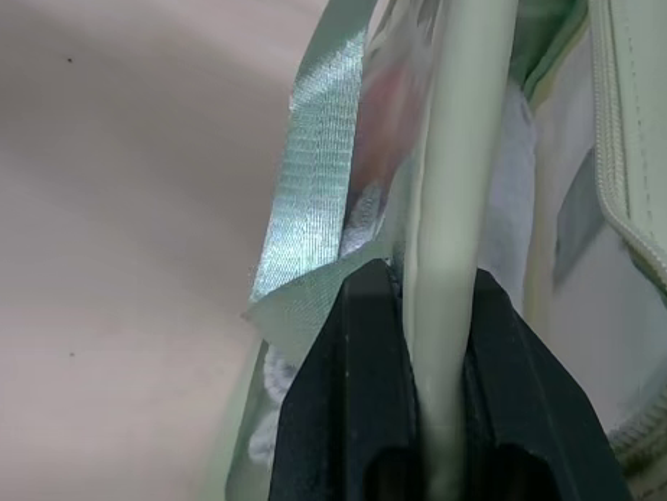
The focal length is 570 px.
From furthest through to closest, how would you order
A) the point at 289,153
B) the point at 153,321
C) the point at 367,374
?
the point at 153,321
the point at 289,153
the point at 367,374

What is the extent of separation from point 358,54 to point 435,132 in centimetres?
10.0

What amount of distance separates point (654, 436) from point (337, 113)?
11.3 cm

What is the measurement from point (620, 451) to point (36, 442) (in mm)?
165

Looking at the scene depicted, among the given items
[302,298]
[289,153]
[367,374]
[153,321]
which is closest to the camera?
[367,374]

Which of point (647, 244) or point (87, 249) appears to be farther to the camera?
point (87, 249)

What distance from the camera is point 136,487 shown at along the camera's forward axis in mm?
175

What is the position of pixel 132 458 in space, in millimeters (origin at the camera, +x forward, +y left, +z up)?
(179, 61, -63)

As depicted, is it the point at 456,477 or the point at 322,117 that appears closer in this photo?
the point at 456,477

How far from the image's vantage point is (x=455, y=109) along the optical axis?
73mm

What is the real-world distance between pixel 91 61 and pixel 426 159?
229 mm

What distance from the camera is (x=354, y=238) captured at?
0.14 meters

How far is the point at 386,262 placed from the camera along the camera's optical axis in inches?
3.24

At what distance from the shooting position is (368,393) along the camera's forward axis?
61mm

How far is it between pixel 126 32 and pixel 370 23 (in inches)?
5.65

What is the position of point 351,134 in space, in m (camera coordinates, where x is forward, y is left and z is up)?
(0.153, -0.005, 0.031)

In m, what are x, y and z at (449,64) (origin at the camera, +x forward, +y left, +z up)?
(0.075, -0.016, 0.025)

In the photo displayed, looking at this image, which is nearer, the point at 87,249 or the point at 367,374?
the point at 367,374

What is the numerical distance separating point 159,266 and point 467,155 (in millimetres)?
163

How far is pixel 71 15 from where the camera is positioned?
26.4 cm

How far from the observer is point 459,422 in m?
0.07

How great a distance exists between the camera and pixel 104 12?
10.64 inches

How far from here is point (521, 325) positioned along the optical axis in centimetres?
6.9
